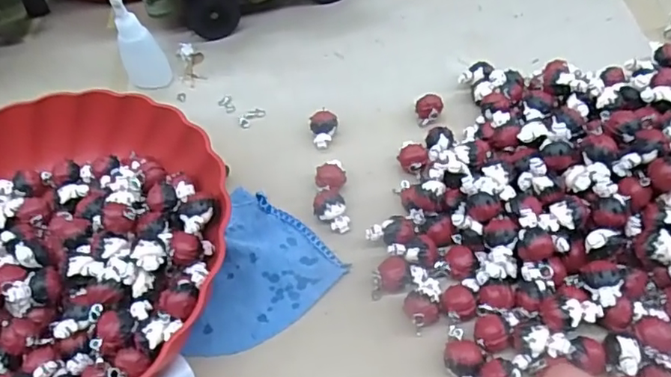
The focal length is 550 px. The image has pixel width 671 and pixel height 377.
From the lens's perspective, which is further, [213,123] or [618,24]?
[618,24]

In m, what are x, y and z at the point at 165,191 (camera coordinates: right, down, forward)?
(-0.106, 0.002, 0.343)

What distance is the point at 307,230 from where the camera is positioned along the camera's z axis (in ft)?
1.178

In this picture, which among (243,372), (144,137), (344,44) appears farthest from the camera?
(344,44)

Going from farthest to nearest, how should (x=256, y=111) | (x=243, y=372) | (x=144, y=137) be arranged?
(x=256, y=111), (x=144, y=137), (x=243, y=372)

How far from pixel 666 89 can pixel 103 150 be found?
381 mm

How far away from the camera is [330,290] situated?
333 mm

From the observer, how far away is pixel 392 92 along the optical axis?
0.445 meters

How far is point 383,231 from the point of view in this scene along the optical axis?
340 millimetres

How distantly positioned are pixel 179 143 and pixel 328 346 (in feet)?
0.548

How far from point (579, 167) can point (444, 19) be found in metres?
0.215

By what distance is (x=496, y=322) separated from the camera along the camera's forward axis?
29.7 centimetres

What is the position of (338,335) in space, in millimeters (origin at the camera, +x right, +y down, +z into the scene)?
(2, 84, 314)

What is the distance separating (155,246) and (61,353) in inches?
3.03

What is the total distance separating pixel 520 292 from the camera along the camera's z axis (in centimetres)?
31.2

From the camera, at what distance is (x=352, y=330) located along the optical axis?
0.316 metres

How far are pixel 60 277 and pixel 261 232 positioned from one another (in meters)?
0.121

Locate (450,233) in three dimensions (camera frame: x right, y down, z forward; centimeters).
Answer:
(7.0, 2.8, 33.8)

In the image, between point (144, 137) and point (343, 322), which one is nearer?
point (343, 322)

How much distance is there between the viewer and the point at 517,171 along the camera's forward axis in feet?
1.136

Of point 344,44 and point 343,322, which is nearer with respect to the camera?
point 343,322

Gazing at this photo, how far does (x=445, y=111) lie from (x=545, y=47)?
0.116 metres

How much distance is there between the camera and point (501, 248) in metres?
0.315
